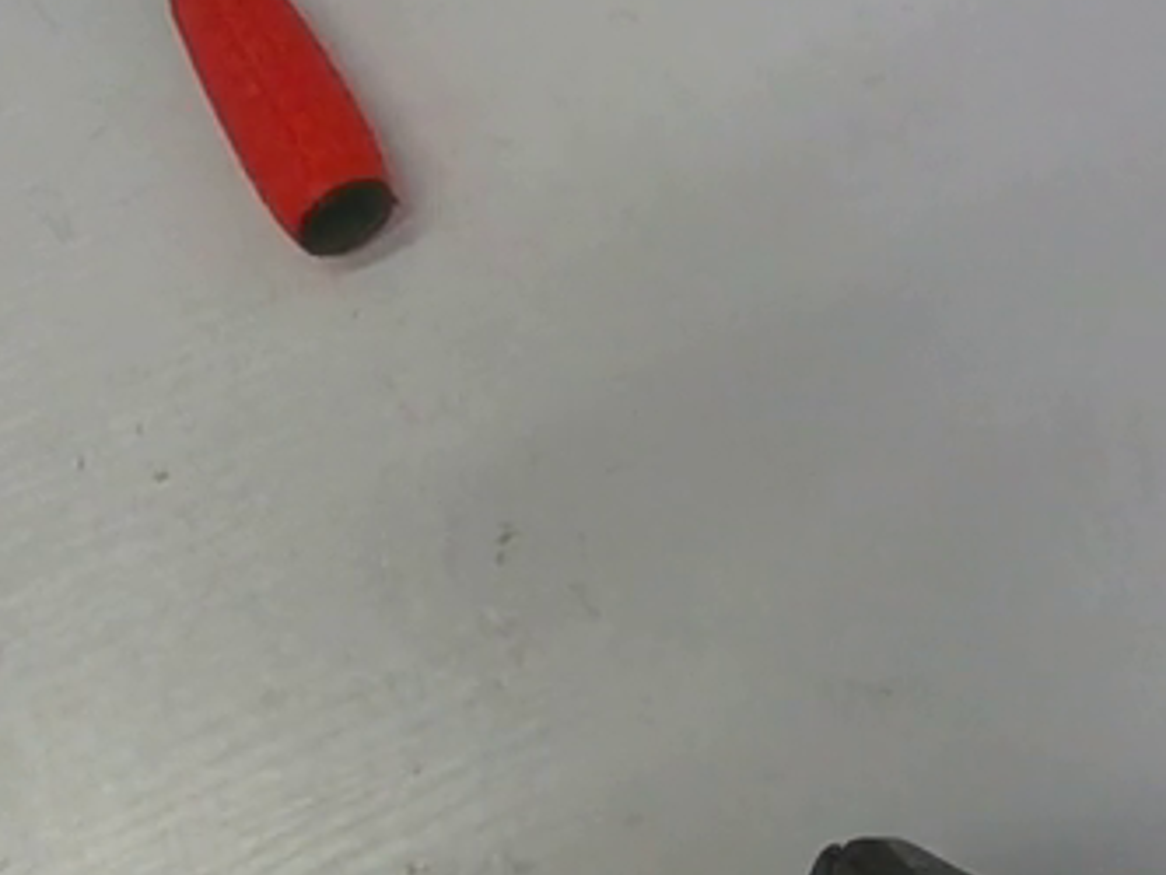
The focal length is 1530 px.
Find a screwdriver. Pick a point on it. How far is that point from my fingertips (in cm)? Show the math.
Where the fingertips would meet: at (367, 856), depth ≈ 14.9 cm
Screwdriver: at (281, 96), depth ≈ 25.8 cm
Forward = object depth − fingertip depth = 25.8 − 14.9 = 10.9 cm
Right of the fingertips ≈ -1.7 cm
Down from the fingertips ≈ -11.6 cm
Distance = √(forward² + right² + down²) = √(10.9² + (-1.7)² + (-11.6)²) = 16.0 cm
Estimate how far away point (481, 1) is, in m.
0.278
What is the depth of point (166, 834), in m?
0.265
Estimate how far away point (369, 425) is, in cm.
27.0
